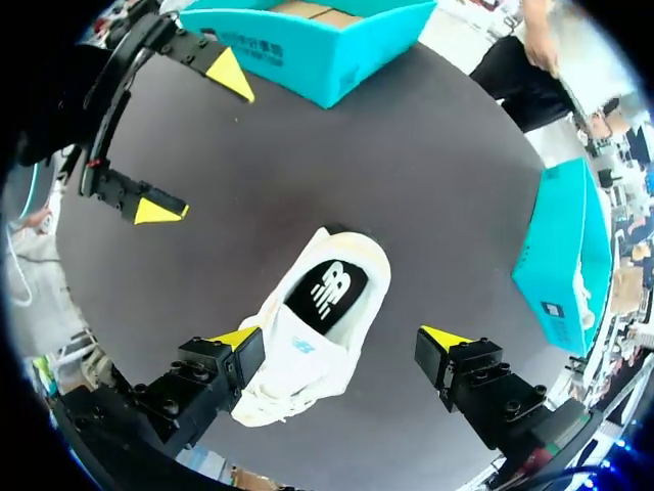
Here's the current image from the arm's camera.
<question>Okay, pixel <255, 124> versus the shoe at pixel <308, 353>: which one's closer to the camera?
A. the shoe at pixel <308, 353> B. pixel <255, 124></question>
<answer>A.</answer>
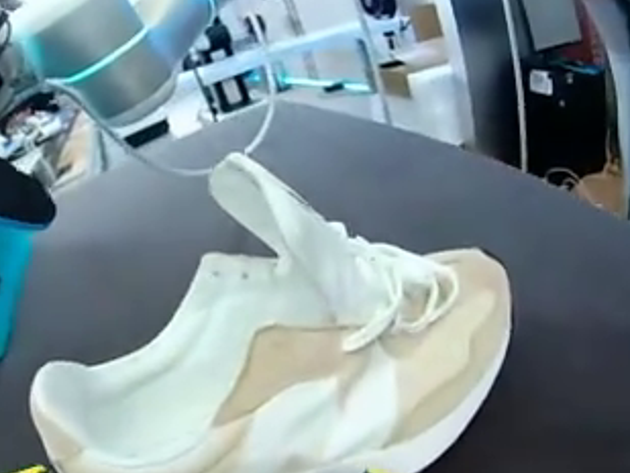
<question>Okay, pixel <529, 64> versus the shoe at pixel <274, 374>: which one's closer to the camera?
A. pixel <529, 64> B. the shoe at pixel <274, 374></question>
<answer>B.</answer>
